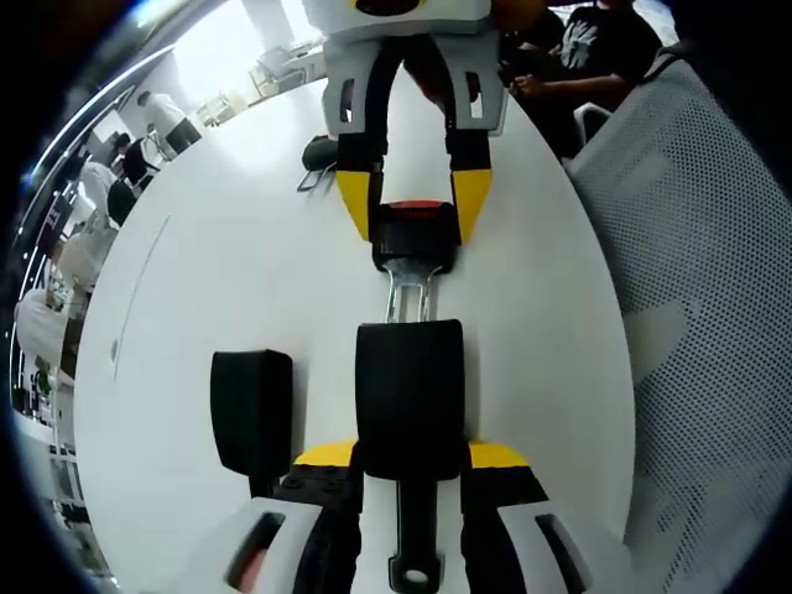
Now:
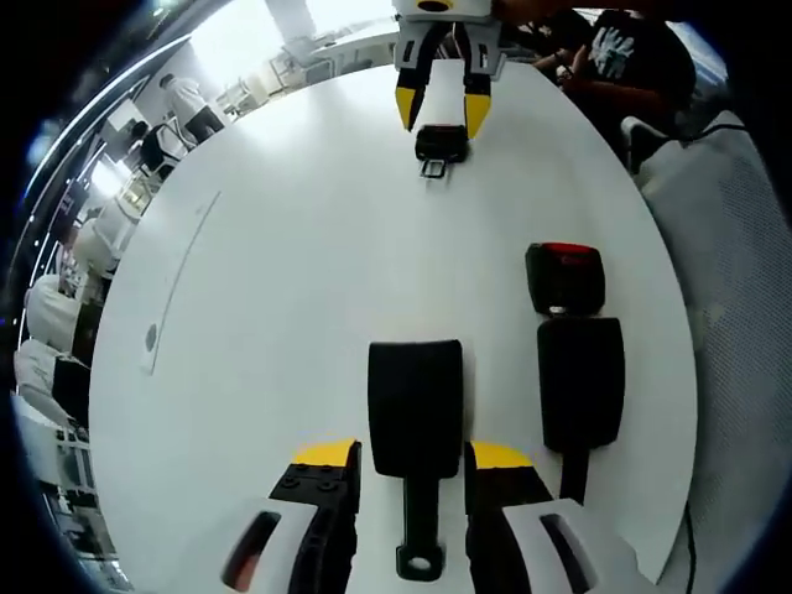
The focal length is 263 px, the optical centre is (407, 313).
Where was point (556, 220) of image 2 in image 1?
hidden
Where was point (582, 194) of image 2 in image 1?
hidden
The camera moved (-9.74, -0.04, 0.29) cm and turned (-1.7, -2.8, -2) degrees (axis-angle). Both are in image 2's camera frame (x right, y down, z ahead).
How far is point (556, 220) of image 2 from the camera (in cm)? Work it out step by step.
Same point in image 1: hidden, so can't triangulate
Estimated depth ~ 18.3 cm
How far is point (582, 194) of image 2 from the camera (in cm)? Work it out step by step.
Same point in image 1: hidden, so can't triangulate
Estimated depth ~ 18.8 cm
